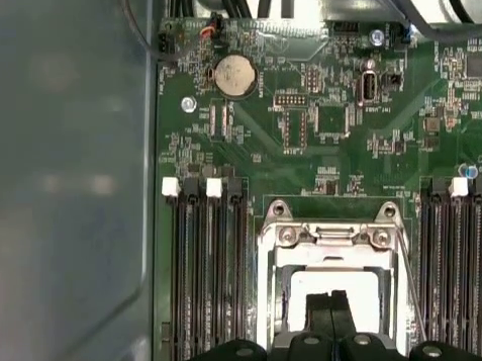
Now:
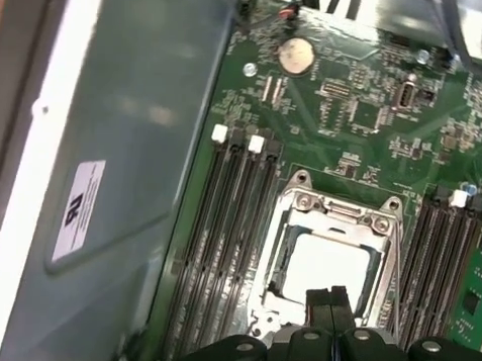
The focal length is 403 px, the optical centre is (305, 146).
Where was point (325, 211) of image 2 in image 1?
[315, 240]
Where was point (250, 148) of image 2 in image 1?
[208, 194]
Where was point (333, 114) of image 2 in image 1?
[295, 129]
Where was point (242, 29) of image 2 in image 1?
[167, 63]
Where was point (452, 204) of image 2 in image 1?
[454, 195]
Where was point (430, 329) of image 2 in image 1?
[468, 339]
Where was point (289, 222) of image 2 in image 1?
[277, 264]
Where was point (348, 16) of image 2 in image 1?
[283, 16]
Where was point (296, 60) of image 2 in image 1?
[236, 80]
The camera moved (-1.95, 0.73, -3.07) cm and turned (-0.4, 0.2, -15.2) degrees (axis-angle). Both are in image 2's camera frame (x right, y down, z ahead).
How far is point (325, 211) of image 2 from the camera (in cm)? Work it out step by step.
In image 1: (315, 240)
Lens distortion: small
Corrected for the turn = (315, 240) rotated by (0.4, -0.2, 15.2) degrees = (289, 236)
Parallax in x = 289 - 325 = -36 px
Pixels from centre = 289 - 305 = -16 px
Depth = (focal length × move right - pixels from centre × move ahead) / parallax = (403 × (-1.95) - (-16) × (-3.07)) / (-36) = (-785.85 - 49.12) / (-36) = -834.97 / (-36) = 23.2 cm
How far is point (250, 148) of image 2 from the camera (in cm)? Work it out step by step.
In image 1: (208, 194)
Lens distortion: small
Corrected for the turn = (208, 194) rotated by (0.4, -0.2, 15.2) degrees = (198, 164)
Parallax in x = 198 - 250 = -52 px
Pixels from centre = 198 - 305 = -107 px
Depth = (focal length × move right - pixels from centre × move ahead) / parallax = (403 × (-1.95) - (-107) × (-3.07)) / (-52) = (-785.85 - 328.49) / (-52) = -1114.34 / (-52) = 21.4 cm
